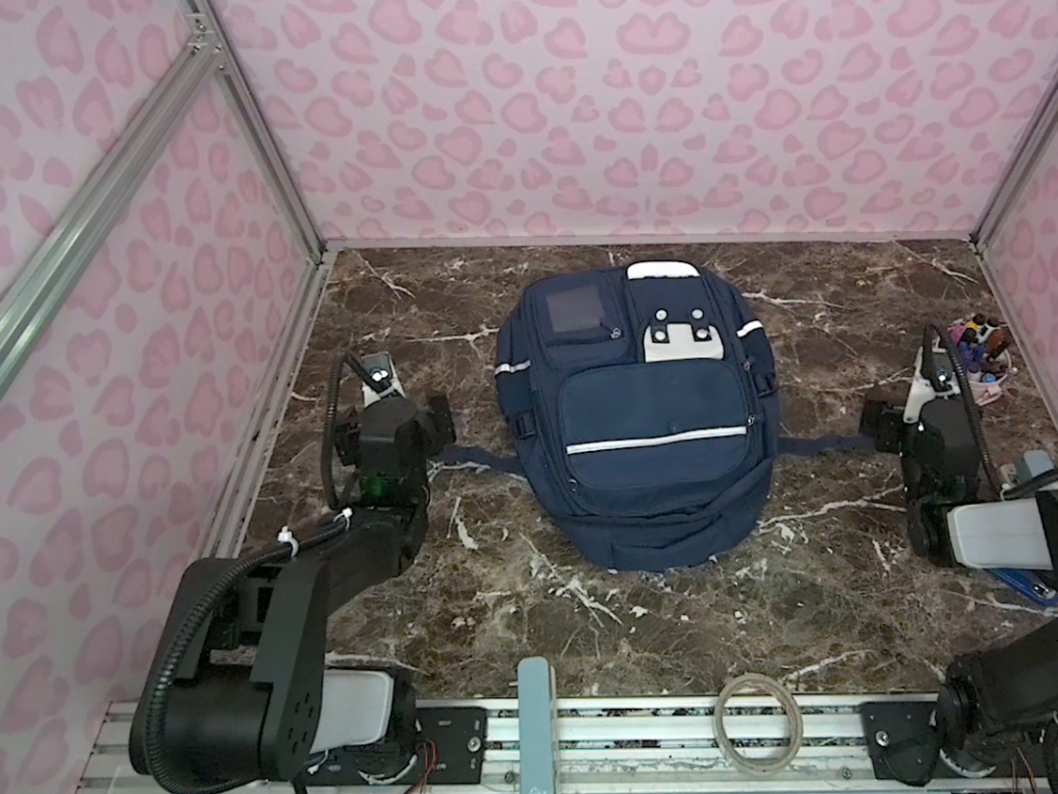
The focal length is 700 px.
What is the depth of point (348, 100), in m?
1.052
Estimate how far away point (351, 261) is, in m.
1.210
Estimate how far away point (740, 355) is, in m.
0.997
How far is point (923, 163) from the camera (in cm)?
115.1
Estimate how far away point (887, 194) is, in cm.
120.1
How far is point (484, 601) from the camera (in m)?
0.851
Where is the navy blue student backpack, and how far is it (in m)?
(640, 398), 0.909 m
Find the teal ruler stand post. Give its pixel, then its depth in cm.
(538, 679), 74.1 cm
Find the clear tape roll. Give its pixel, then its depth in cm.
(798, 728), 73.9 cm
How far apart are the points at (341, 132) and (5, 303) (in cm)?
54.3
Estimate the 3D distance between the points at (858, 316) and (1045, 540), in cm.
62.6
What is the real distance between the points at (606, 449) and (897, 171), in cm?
69.1
